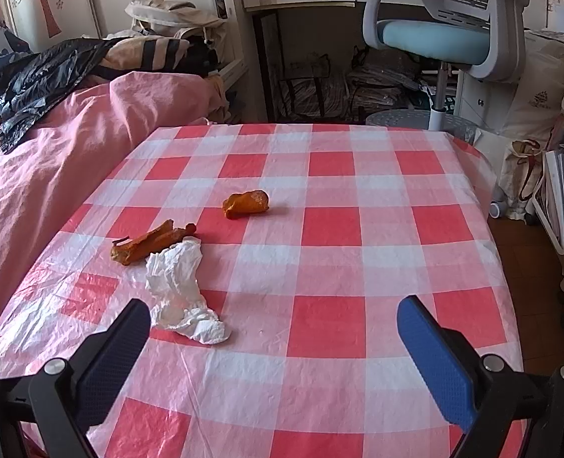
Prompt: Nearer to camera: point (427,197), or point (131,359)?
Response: Point (131,359)

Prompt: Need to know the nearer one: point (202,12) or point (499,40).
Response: Point (499,40)

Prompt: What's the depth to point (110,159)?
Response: 427 mm

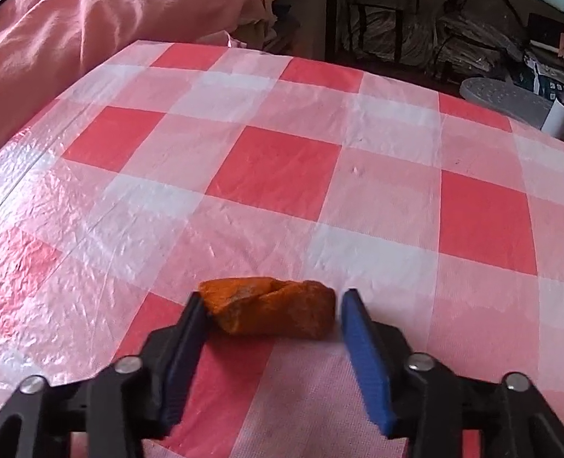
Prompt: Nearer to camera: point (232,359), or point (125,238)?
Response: Point (232,359)

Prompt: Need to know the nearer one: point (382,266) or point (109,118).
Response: Point (382,266)

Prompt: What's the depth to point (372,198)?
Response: 154 mm

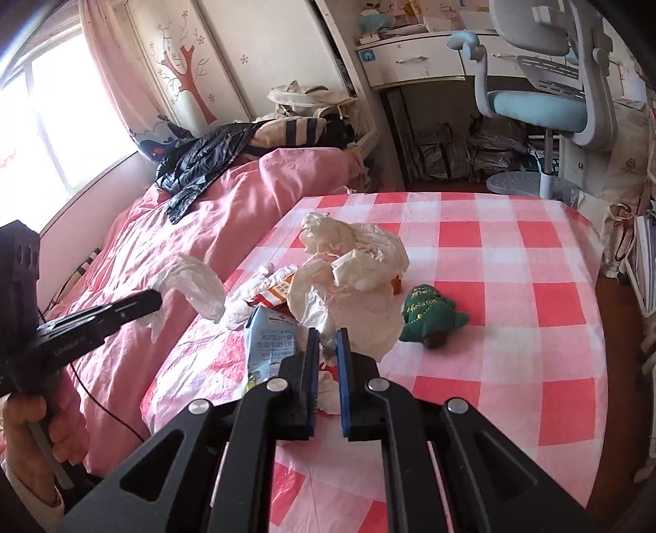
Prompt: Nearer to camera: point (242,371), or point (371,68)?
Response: Point (242,371)

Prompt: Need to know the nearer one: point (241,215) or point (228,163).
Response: Point (241,215)

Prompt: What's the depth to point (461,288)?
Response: 231 mm

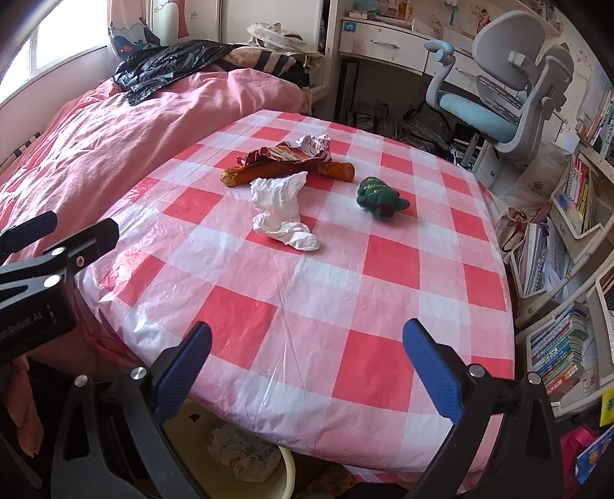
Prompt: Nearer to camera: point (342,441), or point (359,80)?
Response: Point (342,441)

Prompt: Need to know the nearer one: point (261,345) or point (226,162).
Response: Point (261,345)

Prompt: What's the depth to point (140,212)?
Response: 225 mm

